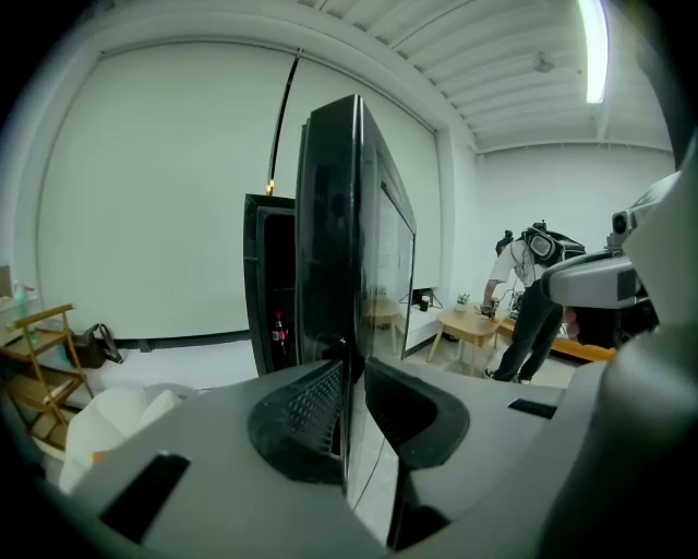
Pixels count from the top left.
Does this frame include the red-capped bottle? Return a boolean. true
Where in the image can you see the door? [328, 218]
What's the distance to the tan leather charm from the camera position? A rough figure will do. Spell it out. no tan leather charm in view
